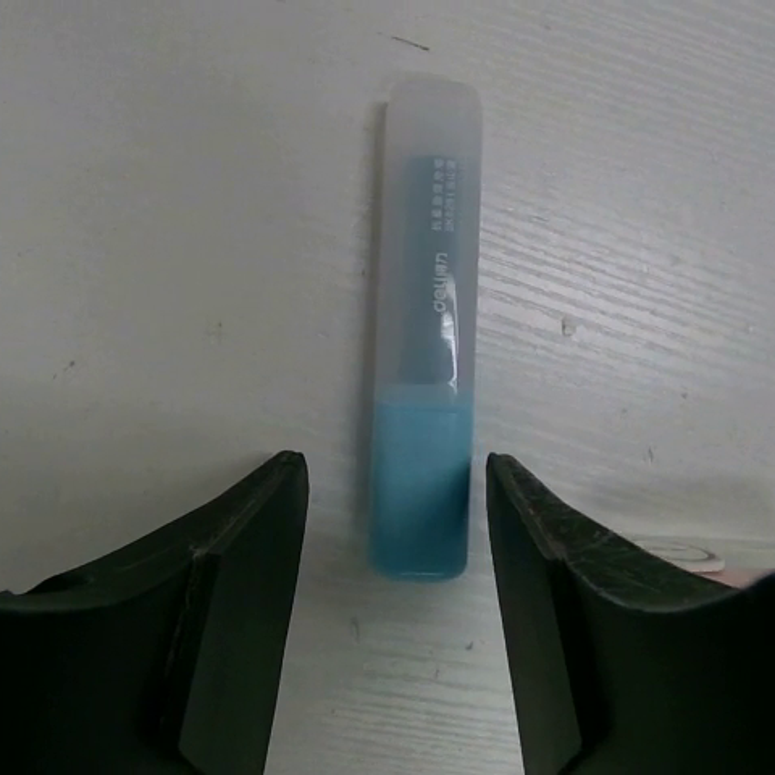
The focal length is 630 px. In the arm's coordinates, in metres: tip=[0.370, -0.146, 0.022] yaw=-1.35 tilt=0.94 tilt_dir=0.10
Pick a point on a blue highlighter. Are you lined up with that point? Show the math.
Blue highlighter: at (435, 117)
Where the gripper would land if it went straight down: (394, 465)
Gap right in the picture ≈ 0.011 m
Gap up in the picture ≈ 0.088 m
Picture right, in the arm's axes = (cos(yaw), sin(yaw)) = (cos(-1.35), sin(-1.35)) = (0.219, -0.976)
Picture up, in the arm's axes = (-sin(yaw), cos(yaw)) = (0.976, 0.219)
Move = gap right · picture right + gap up · picture up = 0.011 · (0.219, -0.976) + 0.088 · (0.976, 0.219) = (0.088, 0.009) m
Goal = tip + move = (0.370, -0.146) + (0.088, 0.009) = (0.458, -0.137) m
Length of the move = √(0.088² + 0.009²) = 0.088 m
Lined up (within 0.02 m)? 0.088 ≥ 0.02, so no
